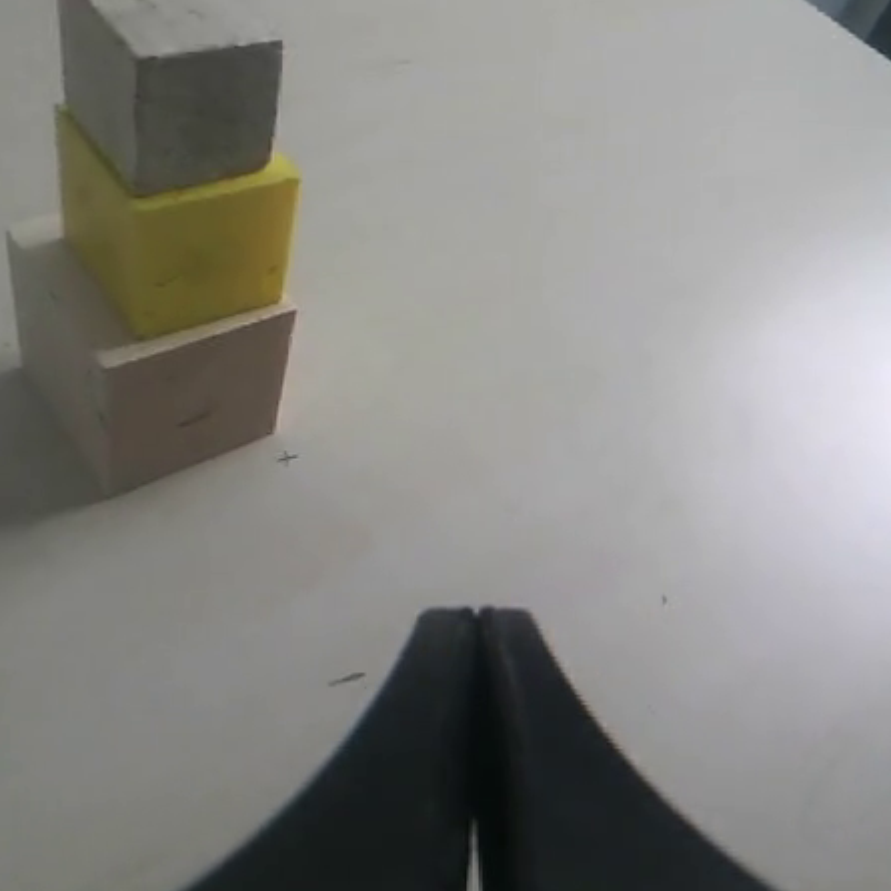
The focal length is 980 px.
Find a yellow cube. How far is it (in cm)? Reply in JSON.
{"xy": [195, 255], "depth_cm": 33.7}
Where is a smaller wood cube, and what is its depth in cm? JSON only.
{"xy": [155, 405], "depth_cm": 37.2}
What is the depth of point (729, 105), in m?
0.749
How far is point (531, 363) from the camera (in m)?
0.514
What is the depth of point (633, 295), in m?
0.572
